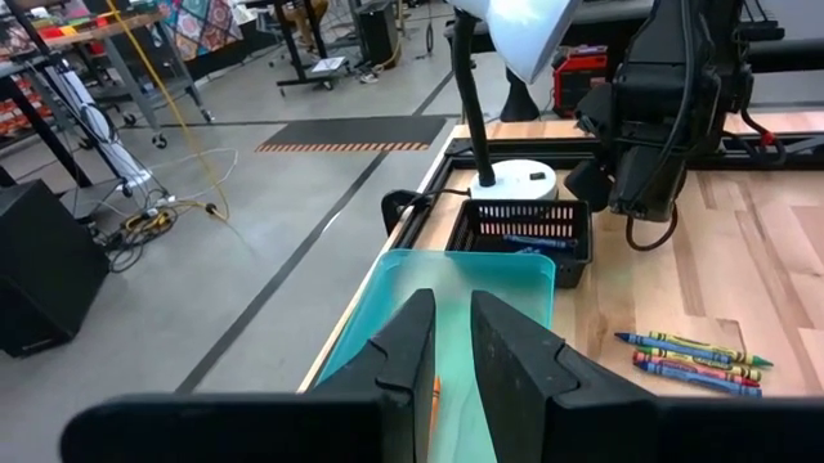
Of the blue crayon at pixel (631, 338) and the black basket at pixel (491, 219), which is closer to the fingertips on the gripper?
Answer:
The blue crayon.
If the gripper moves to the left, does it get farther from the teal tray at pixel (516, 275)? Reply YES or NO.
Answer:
YES.
